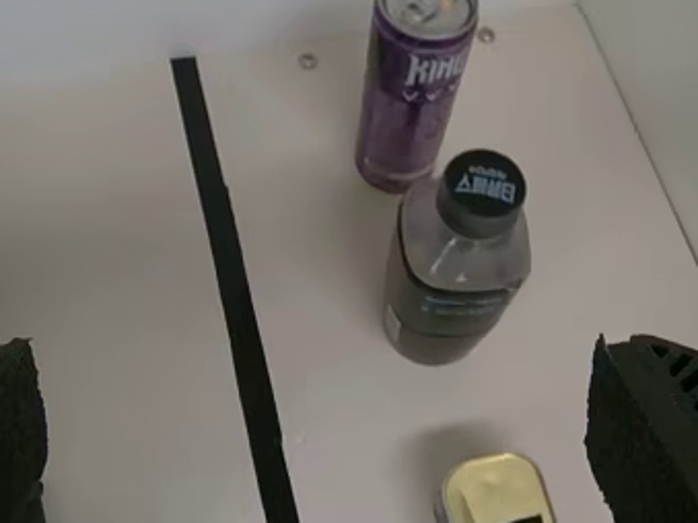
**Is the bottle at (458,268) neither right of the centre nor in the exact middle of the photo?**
No

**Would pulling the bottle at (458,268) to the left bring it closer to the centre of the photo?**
Yes

